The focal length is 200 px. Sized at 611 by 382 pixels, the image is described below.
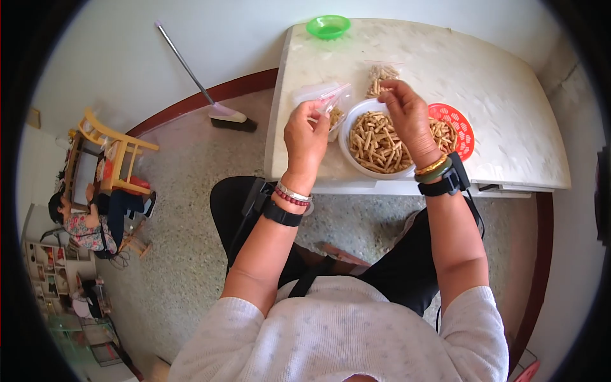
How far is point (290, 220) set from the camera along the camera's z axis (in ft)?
0.993

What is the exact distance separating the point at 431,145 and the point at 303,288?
33.9cm

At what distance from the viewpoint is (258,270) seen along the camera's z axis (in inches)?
11.30

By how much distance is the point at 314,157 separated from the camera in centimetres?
28.6

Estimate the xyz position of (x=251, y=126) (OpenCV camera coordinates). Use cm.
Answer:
(-35.1, -39.9, 103.2)

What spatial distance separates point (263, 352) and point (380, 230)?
0.786 m

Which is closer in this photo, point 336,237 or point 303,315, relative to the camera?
point 303,315

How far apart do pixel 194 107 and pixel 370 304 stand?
1630 mm

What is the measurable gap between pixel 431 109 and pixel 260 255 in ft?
1.718

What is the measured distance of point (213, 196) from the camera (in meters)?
0.456

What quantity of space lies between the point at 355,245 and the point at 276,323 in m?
0.700

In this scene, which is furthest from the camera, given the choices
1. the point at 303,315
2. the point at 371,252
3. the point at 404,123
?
the point at 371,252

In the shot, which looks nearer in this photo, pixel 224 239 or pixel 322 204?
pixel 224 239

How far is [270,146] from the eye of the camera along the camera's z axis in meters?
0.524

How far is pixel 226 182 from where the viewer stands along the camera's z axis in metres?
0.468

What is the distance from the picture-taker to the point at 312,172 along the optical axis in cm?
29.4

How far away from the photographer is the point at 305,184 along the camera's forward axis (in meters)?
0.293

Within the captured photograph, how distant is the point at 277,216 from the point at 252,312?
14.8cm

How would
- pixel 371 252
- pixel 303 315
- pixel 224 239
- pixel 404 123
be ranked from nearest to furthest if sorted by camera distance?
1. pixel 303 315
2. pixel 404 123
3. pixel 224 239
4. pixel 371 252

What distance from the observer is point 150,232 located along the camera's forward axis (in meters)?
1.201

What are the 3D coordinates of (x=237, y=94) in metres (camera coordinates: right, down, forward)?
(-0.514, -0.685, 1.126)

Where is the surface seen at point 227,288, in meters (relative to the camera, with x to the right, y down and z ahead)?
(-0.133, 0.143, 0.258)
